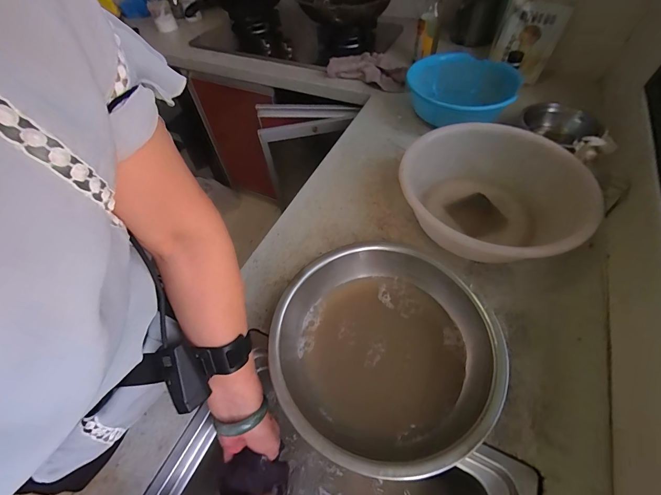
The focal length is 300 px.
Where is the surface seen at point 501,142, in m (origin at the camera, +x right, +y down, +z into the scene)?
(0.337, -0.208, 0.596)

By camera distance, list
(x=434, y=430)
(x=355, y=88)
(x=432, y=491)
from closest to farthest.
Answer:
(x=434, y=430) → (x=432, y=491) → (x=355, y=88)

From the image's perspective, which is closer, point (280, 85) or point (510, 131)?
point (510, 131)

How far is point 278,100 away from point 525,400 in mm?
1047

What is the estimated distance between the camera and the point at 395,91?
882mm

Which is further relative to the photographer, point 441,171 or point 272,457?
point 441,171

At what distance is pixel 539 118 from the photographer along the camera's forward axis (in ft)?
2.421

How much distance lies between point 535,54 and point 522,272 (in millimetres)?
736

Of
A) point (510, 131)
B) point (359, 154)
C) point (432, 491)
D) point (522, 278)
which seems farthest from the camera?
point (359, 154)

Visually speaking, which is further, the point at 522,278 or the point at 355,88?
the point at 355,88

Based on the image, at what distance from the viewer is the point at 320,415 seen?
0.394 metres

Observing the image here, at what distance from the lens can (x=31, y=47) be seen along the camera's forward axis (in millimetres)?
130

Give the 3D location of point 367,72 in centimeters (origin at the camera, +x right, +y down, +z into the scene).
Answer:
(11.1, -52.6, 90.7)

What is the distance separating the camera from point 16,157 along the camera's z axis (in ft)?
0.426

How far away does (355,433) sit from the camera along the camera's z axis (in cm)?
37.8

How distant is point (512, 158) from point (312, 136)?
1.856 feet

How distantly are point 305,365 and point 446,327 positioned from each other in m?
0.215

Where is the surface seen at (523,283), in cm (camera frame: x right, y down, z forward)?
(32.8, 6.1, 51.5)

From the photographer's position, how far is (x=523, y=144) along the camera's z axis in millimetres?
583

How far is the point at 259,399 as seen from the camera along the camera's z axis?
37.6 centimetres

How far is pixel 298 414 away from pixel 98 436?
204 millimetres

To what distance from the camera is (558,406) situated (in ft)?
1.344

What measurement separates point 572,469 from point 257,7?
1.481 meters
